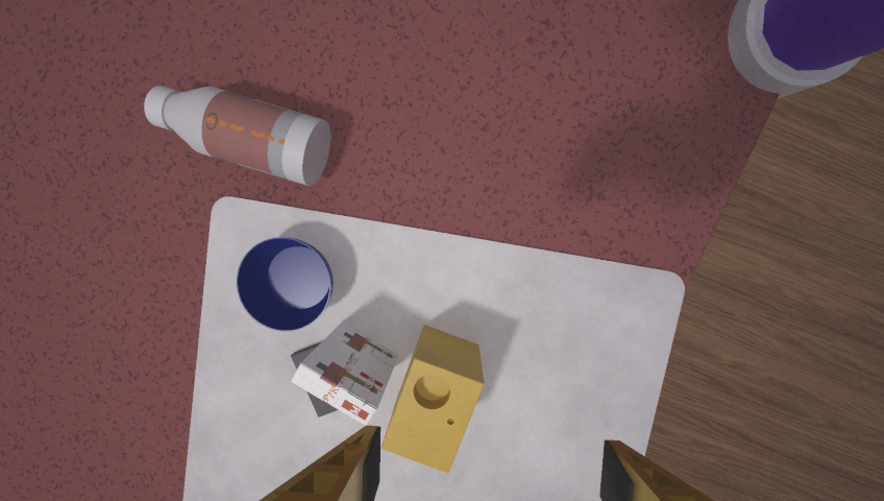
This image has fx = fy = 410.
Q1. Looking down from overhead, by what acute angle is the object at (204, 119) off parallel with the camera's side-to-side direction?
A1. approximately 17 deg

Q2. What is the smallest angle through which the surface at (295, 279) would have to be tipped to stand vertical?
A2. approximately 90 deg

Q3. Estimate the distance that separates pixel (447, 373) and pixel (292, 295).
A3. approximately 15.4 cm

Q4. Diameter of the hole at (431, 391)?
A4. approximately 2.4 cm

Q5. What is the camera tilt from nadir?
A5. approximately 7 deg

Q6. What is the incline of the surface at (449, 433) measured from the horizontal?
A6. approximately 0 deg

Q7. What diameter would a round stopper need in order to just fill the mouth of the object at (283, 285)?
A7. approximately 7.1 cm

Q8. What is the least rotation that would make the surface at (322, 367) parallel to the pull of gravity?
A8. approximately 0 deg

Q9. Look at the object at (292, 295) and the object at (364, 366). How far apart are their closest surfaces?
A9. approximately 1.5 cm

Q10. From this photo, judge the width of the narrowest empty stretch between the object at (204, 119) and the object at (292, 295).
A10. approximately 4.1 cm

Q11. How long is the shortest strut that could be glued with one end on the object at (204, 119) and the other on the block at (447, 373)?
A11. approximately 14.2 cm

